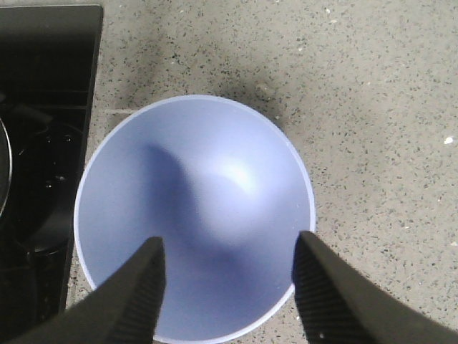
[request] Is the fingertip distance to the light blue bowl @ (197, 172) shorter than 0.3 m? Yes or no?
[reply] yes
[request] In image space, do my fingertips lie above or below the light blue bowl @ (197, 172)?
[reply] below
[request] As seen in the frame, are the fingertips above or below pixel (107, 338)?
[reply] above
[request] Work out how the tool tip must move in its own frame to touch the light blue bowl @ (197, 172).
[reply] 0.025 m left / 0.033 m down / 0.161 m forward
